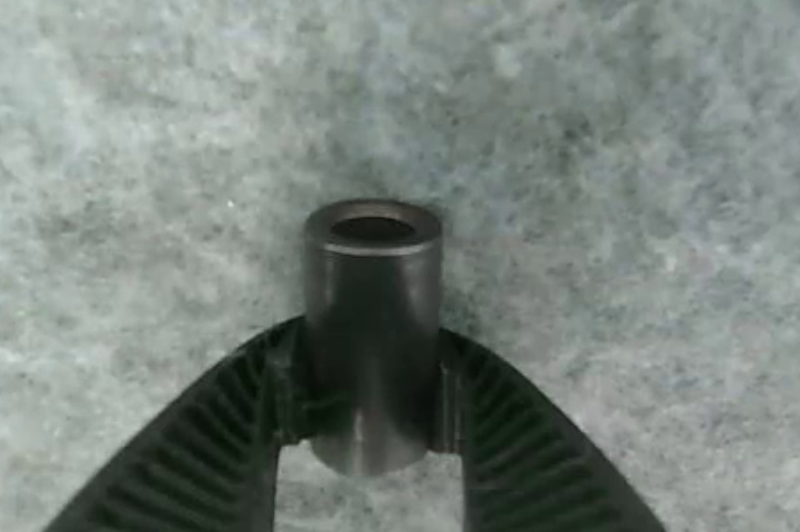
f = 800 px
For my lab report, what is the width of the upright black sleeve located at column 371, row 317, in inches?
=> Approx. 0.7 inches
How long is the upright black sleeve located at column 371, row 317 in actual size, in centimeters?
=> Approx. 3.9 centimeters
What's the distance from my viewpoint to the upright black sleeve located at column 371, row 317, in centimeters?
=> Approx. 10.3 centimeters
